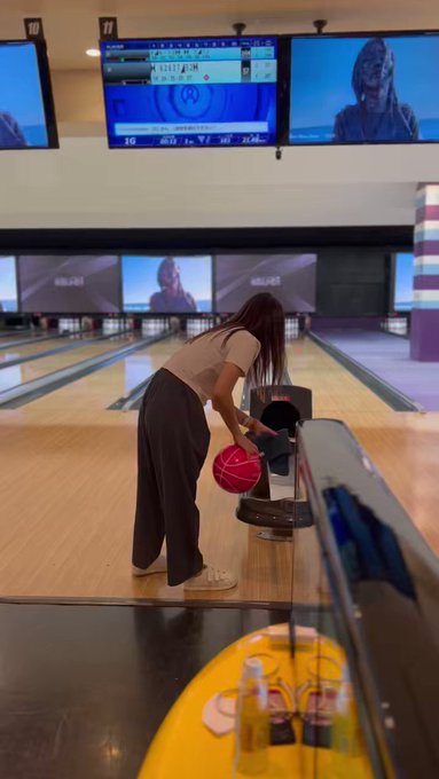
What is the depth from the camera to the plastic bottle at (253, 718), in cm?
113.0
